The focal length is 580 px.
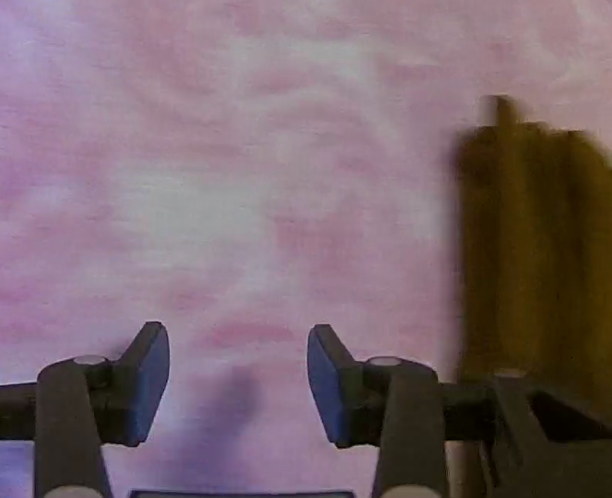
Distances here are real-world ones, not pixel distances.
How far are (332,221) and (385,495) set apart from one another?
6.31 inches

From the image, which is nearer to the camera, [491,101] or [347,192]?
[347,192]

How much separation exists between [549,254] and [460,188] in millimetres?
64

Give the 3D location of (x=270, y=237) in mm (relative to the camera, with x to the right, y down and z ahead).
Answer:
(-13, -4, 202)

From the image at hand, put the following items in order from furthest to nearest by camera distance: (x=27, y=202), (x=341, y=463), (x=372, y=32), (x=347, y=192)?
(x=372, y=32) > (x=347, y=192) > (x=341, y=463) > (x=27, y=202)

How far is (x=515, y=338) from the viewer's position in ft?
0.843

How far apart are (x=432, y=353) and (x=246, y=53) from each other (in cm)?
14.6

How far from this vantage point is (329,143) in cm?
23.8

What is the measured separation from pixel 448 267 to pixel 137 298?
0.143 m

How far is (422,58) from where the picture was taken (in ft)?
0.988

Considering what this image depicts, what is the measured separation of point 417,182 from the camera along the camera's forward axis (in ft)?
0.857

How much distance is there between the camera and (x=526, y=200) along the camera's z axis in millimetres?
289

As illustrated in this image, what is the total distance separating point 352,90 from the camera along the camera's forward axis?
0.260 meters

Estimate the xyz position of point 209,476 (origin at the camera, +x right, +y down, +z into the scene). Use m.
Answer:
(-0.029, 0.071, 0.167)

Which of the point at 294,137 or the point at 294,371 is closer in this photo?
the point at 294,371

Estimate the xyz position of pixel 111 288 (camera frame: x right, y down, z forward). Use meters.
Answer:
(-0.059, 0.012, 0.168)

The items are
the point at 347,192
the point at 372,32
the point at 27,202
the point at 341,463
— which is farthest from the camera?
the point at 372,32

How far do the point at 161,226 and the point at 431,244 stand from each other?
0.407 feet

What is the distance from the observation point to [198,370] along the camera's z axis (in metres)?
0.172

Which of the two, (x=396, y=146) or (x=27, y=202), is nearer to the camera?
(x=27, y=202)

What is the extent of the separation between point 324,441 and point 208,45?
0.515ft

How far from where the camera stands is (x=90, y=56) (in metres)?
0.187

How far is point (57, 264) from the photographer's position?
16.0 cm
